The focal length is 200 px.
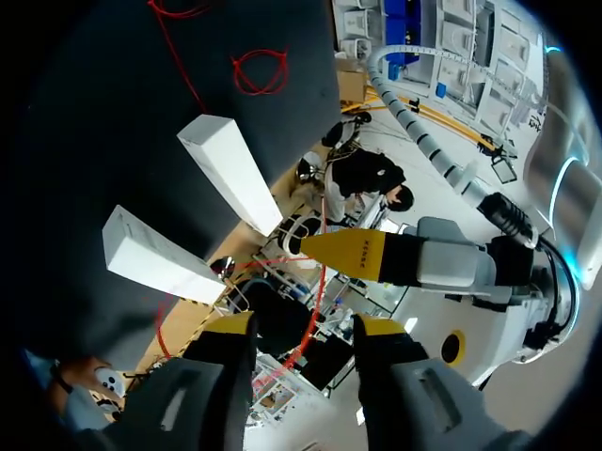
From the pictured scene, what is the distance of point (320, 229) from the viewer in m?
1.377

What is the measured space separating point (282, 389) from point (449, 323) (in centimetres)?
360.2

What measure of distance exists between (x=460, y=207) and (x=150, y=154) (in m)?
3.230

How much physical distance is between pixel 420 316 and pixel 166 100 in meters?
4.653

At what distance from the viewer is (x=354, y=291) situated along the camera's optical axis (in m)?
5.566

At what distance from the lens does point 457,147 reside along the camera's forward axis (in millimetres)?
1634

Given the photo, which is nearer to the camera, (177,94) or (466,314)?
(177,94)

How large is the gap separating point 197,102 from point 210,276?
0.343m

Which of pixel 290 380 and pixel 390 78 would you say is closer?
pixel 390 78

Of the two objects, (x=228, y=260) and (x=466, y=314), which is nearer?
(x=228, y=260)

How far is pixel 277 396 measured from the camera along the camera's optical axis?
321.3 centimetres

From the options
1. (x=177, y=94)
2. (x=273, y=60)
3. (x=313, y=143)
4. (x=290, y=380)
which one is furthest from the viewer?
(x=290, y=380)

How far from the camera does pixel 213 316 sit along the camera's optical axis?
78.23 inches

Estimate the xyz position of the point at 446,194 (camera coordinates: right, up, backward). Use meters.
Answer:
(2.018, 0.499, -2.303)

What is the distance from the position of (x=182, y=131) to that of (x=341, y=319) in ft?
10.116

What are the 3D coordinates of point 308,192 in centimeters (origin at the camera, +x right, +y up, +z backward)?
(2.1, 38.6, -201.7)

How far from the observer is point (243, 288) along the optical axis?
146.6 cm

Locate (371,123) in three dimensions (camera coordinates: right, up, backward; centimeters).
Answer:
(84.9, 138.5, -222.4)

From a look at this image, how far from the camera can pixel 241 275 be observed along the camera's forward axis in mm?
2072

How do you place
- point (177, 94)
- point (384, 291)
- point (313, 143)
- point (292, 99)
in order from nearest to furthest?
point (177, 94) < point (292, 99) < point (313, 143) < point (384, 291)

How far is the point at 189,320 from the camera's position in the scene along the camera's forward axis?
5.418ft

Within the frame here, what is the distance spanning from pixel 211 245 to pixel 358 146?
2524 millimetres

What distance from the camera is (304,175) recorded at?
6.768 ft
